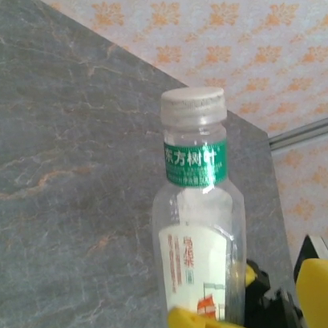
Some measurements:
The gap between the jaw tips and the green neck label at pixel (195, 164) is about 10.8 cm.
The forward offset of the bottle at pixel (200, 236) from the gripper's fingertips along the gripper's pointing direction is 8.5 cm.
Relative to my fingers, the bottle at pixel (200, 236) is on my right.
